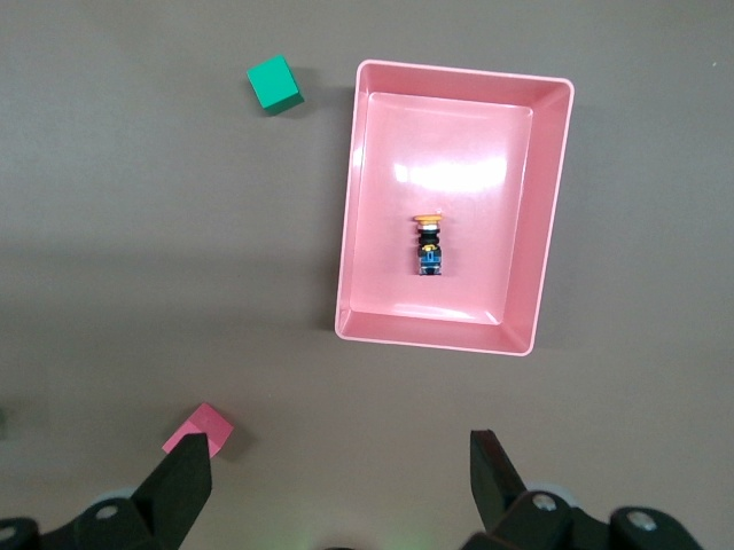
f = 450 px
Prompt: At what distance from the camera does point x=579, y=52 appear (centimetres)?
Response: 56.8

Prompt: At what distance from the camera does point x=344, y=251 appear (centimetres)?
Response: 53.3

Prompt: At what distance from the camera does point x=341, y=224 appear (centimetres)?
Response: 61.6

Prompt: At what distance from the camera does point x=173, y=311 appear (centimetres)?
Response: 64.4

